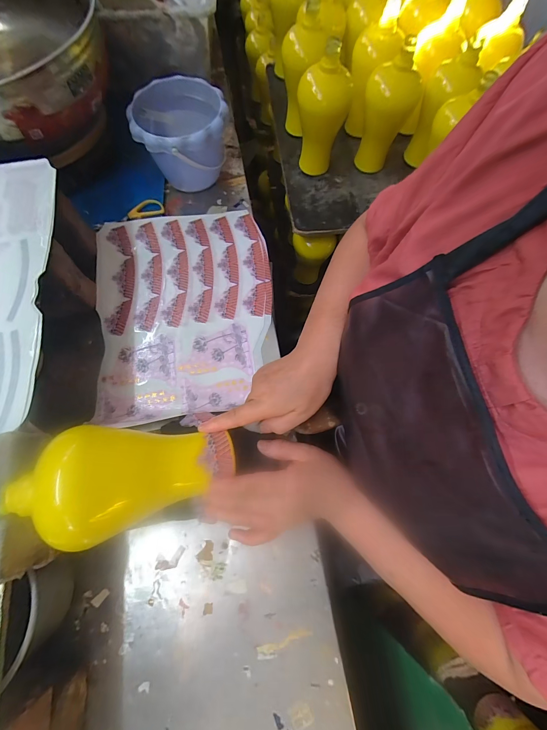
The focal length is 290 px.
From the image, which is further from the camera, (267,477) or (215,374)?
(215,374)

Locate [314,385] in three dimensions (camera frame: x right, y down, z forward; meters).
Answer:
(0.043, 0.021, 0.306)

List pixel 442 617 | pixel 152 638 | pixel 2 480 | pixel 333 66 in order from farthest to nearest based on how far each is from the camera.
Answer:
1. pixel 333 66
2. pixel 152 638
3. pixel 442 617
4. pixel 2 480

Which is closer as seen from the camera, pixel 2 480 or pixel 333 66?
pixel 2 480

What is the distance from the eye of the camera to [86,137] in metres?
0.47

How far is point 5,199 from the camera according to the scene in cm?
37.1

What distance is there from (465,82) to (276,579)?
89.7cm

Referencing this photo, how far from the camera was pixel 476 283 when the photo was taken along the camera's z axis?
0.21 metres

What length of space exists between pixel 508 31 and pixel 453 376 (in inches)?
32.68

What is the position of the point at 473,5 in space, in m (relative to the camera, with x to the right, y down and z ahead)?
(0.428, -0.767, 0.625)

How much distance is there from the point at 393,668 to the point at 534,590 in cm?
44.9

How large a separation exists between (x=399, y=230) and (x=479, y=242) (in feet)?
0.26

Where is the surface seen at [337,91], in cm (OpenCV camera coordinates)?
(11.9, -50.4, 53.9)

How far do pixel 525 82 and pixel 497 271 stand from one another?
11.1 centimetres

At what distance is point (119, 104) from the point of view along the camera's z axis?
1.856 feet

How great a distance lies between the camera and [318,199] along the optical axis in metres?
0.66

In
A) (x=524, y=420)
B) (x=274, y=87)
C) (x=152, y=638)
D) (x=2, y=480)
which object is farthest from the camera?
(x=274, y=87)

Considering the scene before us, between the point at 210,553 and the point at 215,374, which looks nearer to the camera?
the point at 210,553

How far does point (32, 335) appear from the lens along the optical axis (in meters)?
0.32

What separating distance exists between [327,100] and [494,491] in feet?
2.19

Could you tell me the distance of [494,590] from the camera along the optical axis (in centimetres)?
22.9

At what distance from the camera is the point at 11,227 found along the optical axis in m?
0.36

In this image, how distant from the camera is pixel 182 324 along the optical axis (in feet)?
1.53
